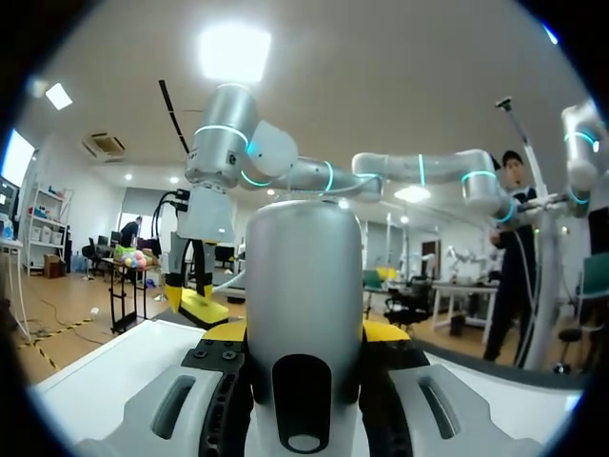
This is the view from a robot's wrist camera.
Question: Estimate the camera's range to pixel <227, 100>. Use cm. Number only.
Answer: 25.8

Question: Estimate the true distance between pixel <227, 100> and pixel <375, 172>. Use cm. Number only.
Answer: 47.1

Question: What depth does the camera see pixel <368, 158> at? Use cm. Number only.
Answer: 58.4

